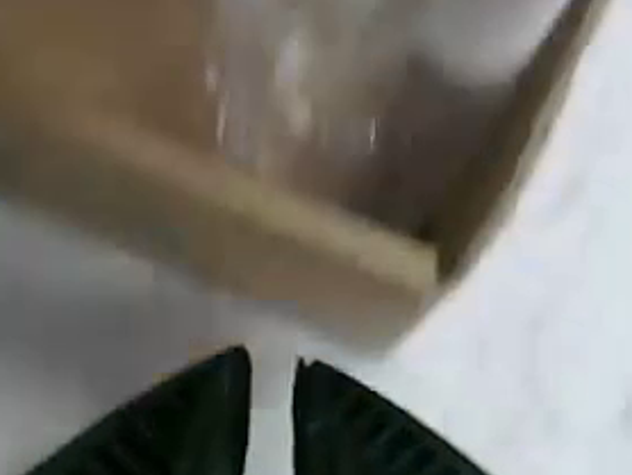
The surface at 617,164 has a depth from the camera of 0.172 meters.
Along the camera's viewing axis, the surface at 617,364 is 0.161 meters out.
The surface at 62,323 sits 0.160 meters from the camera.
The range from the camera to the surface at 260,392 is 0.158 meters.
